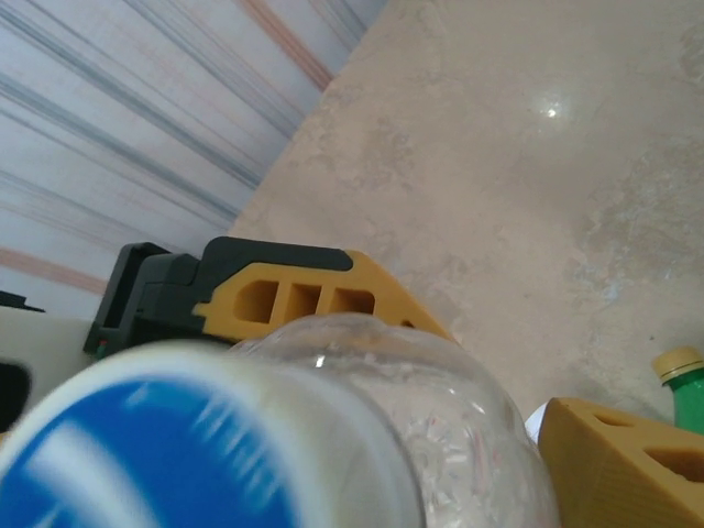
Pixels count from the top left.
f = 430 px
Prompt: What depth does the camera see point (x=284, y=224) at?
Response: 662 millimetres

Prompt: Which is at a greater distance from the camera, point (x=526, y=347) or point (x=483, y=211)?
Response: point (x=483, y=211)

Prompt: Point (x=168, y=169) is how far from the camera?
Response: 708 millimetres

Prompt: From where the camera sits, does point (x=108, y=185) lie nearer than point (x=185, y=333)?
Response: no

